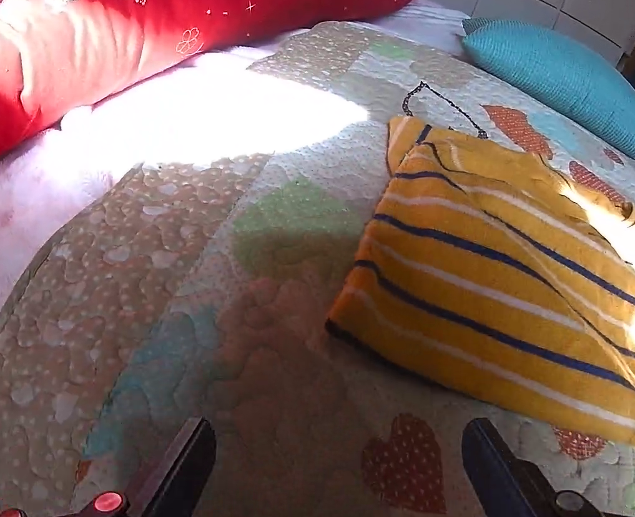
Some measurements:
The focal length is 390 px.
Now find how far the point at <388, 441> is from the point at <554, 301>.
A) 1.5 inches B) 2.6 inches C) 8.4 inches D) 4.7 inches
=> D
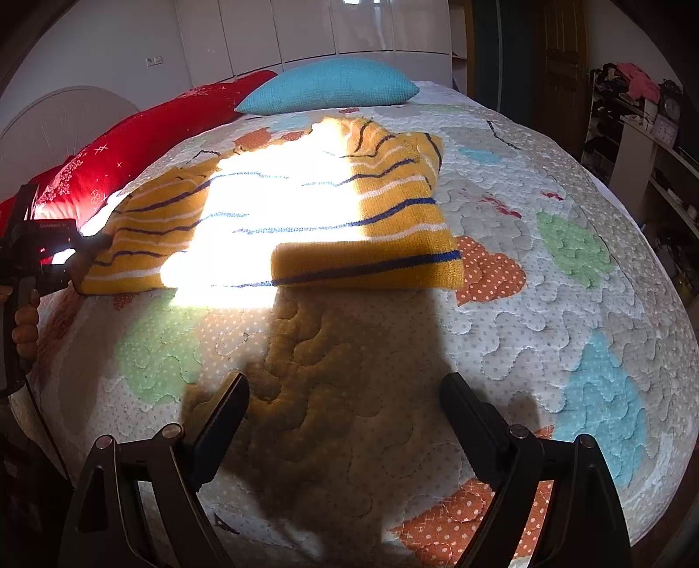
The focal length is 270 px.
Now find how far the point at <445, 276> is from the point at <365, 476>.
A) 6.4 inches B) 4.1 inches C) 1.6 inches D) 2.6 inches
=> B
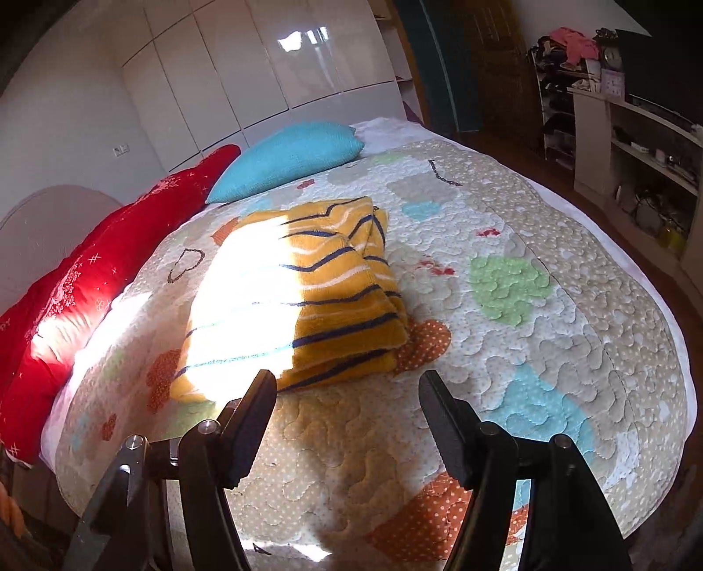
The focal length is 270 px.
Now find how far the point at <189, 216> is from the point at <471, 214>.
A) 75.4 inches B) 35.2 inches C) 161.4 inches
=> B
